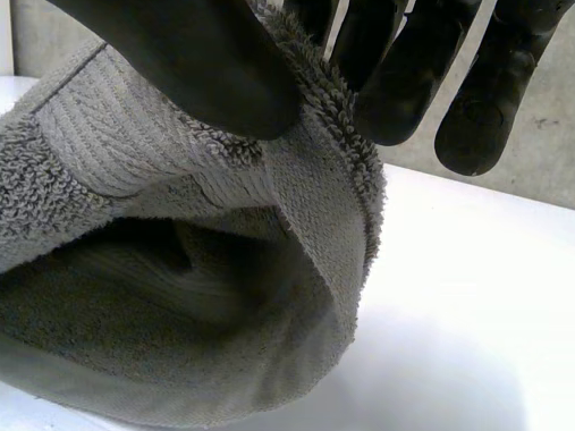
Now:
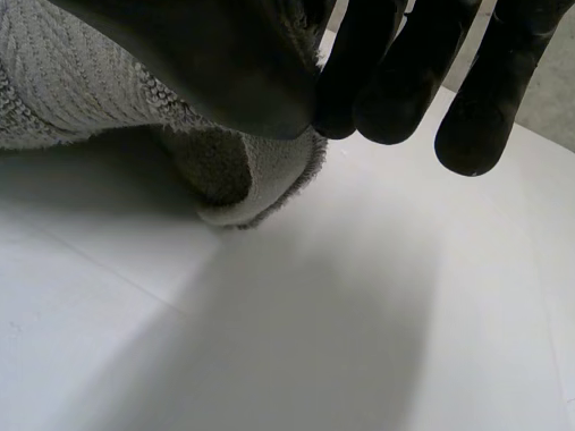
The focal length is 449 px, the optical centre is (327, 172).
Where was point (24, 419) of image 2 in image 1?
out of view
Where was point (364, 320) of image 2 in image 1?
out of view
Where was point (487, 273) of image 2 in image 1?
out of view
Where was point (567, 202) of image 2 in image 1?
out of view
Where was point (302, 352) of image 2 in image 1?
out of view
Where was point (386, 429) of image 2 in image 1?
out of view
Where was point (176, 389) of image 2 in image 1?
out of view
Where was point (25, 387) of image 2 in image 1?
out of view
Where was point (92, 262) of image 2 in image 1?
out of view
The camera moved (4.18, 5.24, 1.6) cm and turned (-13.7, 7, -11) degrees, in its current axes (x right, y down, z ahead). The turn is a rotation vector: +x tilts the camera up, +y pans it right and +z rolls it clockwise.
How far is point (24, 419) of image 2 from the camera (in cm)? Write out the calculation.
Same point in image 1: out of view, so can't triangulate
Depth by eye ≈ 11.5 cm
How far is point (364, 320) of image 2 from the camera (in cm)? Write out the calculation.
Same point in image 1: out of view, so can't triangulate
Depth by eye ≈ 19.3 cm
